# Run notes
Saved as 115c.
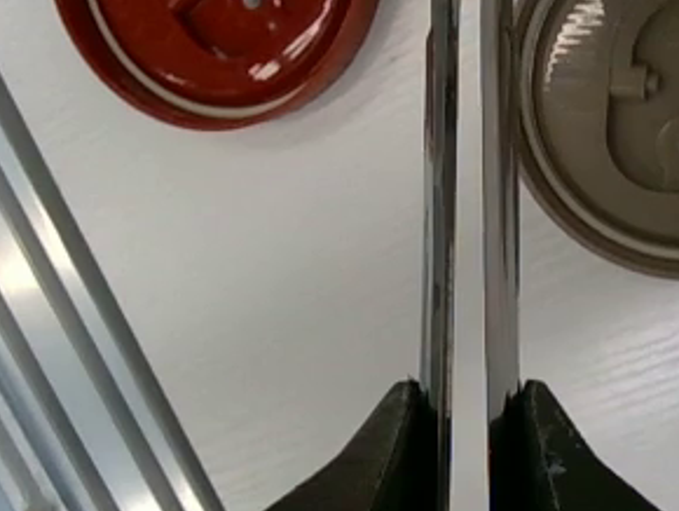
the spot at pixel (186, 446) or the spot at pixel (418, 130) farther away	the spot at pixel (186, 446)
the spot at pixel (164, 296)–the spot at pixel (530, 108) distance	16.2 centimeters
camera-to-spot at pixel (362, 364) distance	33.9 centimeters
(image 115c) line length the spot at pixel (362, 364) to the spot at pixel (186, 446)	8.9 centimeters
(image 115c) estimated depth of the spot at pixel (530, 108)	28.7 centimeters
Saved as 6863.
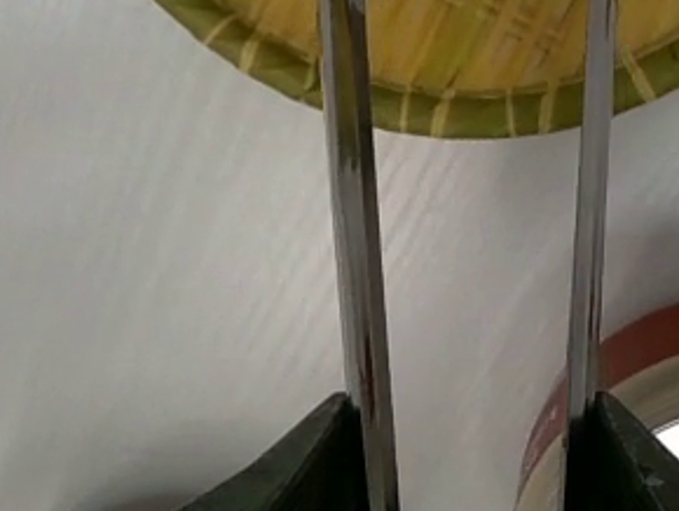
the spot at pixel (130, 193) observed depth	23.9 centimeters
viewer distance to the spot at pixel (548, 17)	18.8 centimeters
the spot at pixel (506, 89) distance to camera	19.1 centimeters
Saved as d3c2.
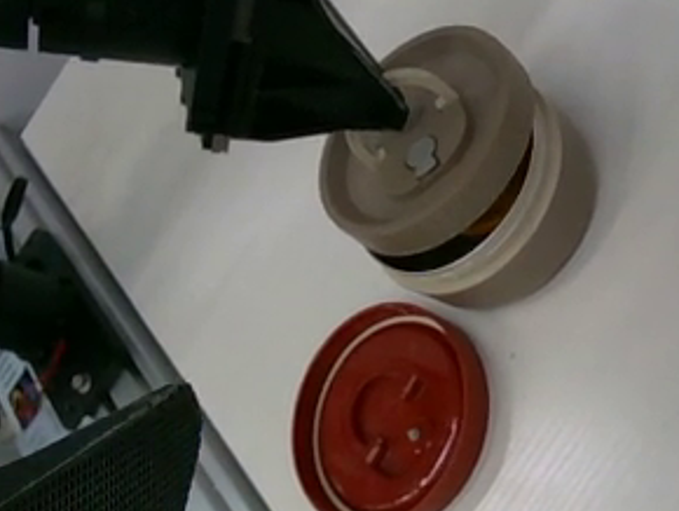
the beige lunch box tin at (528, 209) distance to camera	40.1 centimeters
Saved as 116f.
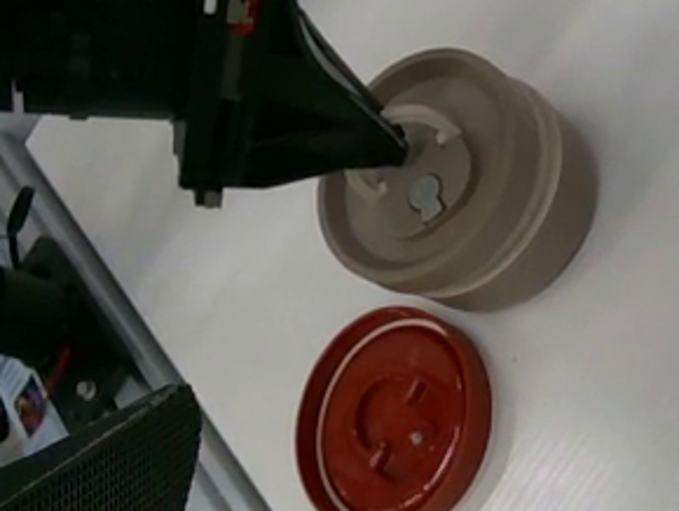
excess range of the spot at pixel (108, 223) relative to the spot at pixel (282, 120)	37.2 centimeters
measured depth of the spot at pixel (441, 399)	45.4 centimeters
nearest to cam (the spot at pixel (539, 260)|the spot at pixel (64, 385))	the spot at pixel (539, 260)
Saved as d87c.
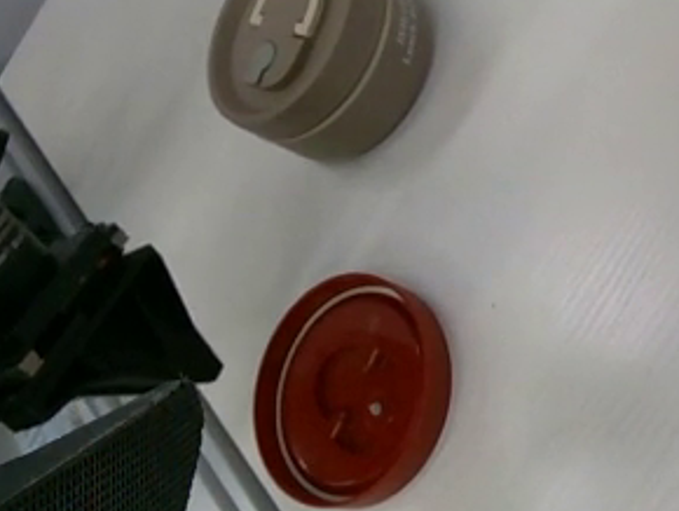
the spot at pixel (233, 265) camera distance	57.0 centimeters
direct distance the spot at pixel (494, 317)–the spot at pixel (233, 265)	20.1 centimeters
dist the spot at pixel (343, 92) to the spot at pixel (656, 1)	16.0 centimeters
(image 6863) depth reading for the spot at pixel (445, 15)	19.3 centimeters
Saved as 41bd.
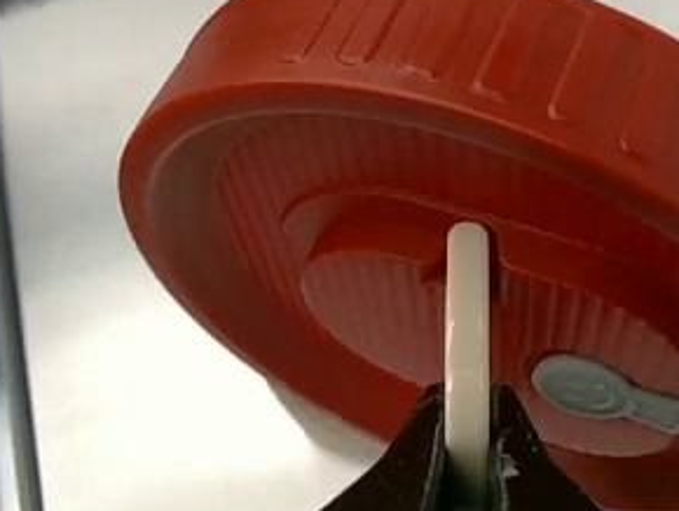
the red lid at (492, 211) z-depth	13.0 centimeters
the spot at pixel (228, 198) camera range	15.3 centimeters
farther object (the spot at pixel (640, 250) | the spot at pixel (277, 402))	the spot at pixel (277, 402)
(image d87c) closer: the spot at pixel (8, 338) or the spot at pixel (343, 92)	the spot at pixel (8, 338)
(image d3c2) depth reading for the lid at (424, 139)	42.0 centimeters
